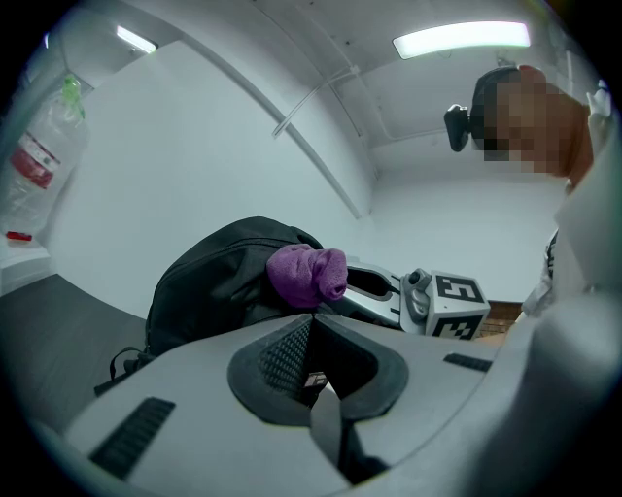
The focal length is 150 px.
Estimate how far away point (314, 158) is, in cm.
111.5
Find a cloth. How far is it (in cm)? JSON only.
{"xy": [305, 274], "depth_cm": 14.1}
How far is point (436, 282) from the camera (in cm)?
13.6
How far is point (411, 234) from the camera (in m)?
1.388
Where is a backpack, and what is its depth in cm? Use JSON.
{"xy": [213, 281], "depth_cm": 14.2}
